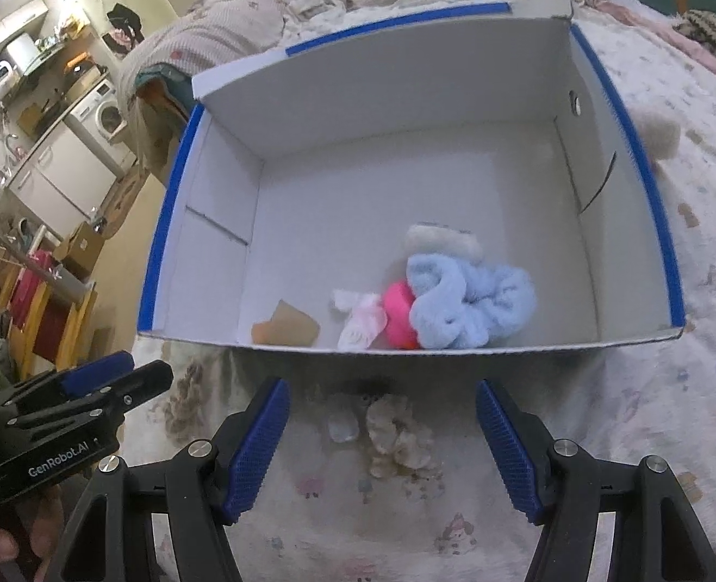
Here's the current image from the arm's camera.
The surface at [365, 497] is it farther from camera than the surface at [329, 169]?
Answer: no
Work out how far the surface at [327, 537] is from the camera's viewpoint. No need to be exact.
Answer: roughly 195 millimetres
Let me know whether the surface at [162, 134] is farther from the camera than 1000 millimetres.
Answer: no
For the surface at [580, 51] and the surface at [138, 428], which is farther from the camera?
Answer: the surface at [138, 428]
